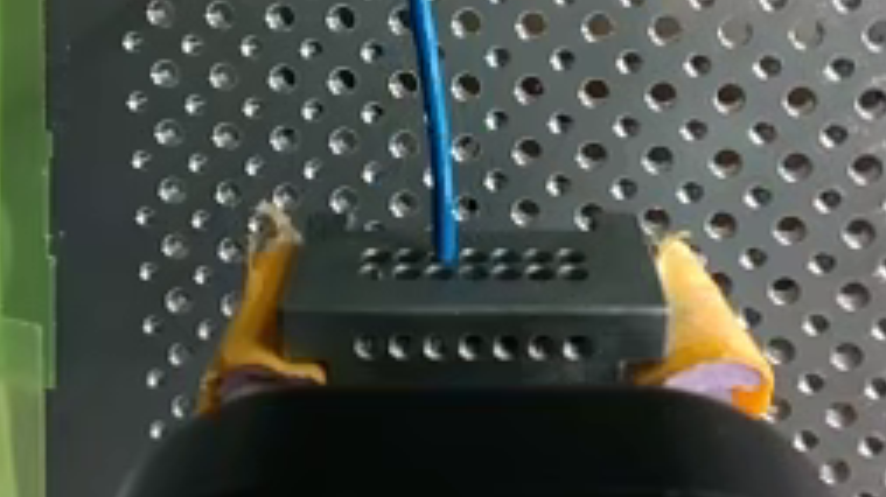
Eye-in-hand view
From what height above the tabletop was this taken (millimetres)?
318
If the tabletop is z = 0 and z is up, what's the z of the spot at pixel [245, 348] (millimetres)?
218
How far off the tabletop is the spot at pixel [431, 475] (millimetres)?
252
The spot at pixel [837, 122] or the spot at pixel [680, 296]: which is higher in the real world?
spot at pixel [680, 296]
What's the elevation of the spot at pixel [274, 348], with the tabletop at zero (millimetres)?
217
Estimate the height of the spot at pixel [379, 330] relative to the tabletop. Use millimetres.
217
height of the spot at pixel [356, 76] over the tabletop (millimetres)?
0
